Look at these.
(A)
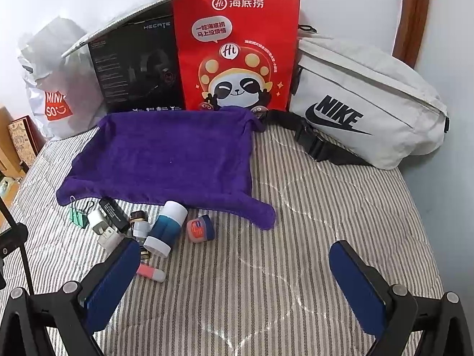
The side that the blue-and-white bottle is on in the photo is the left.
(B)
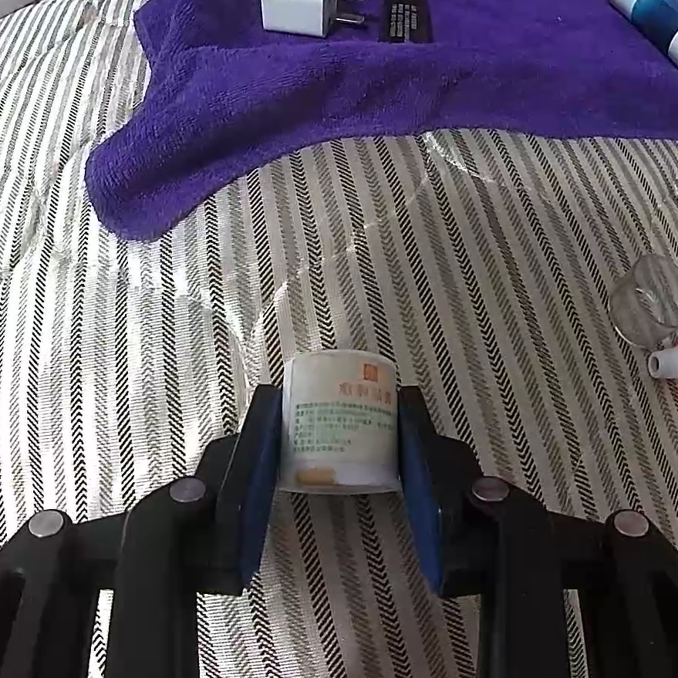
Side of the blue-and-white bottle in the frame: right.
